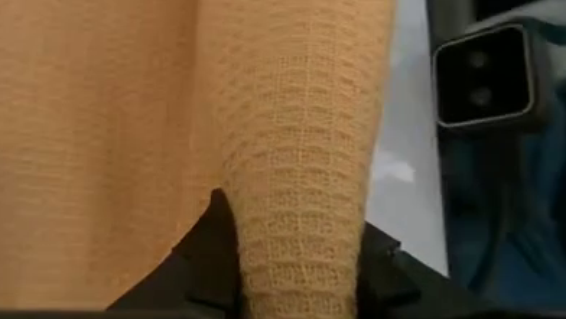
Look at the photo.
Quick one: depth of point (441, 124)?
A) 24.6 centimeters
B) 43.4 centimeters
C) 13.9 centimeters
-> A
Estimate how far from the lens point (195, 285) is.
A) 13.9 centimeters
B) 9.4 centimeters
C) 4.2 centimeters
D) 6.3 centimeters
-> D
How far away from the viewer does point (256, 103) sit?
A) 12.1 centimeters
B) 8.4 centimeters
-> B
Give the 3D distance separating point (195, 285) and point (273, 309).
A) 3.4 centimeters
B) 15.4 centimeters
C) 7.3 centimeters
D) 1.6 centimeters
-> D
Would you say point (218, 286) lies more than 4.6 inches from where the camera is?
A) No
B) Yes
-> A
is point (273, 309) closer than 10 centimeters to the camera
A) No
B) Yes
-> B
